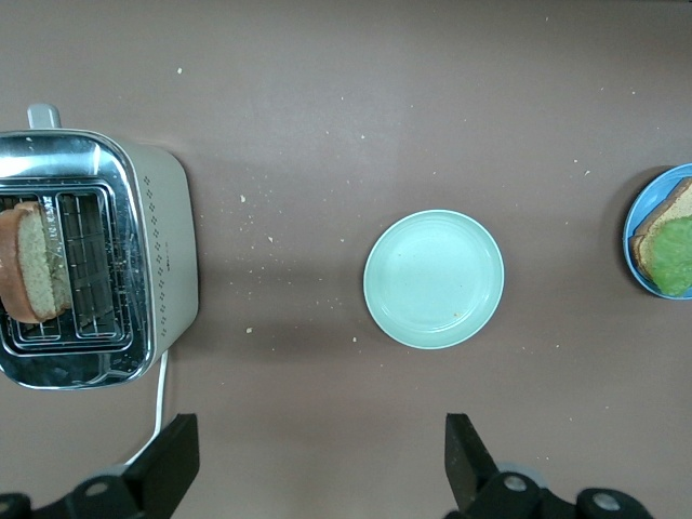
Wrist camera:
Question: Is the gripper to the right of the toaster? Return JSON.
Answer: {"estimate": true}

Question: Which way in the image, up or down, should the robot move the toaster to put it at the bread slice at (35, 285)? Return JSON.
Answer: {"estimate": "down"}

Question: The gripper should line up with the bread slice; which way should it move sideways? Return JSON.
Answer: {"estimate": "left"}

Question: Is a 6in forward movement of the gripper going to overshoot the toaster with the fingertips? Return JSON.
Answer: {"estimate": false}

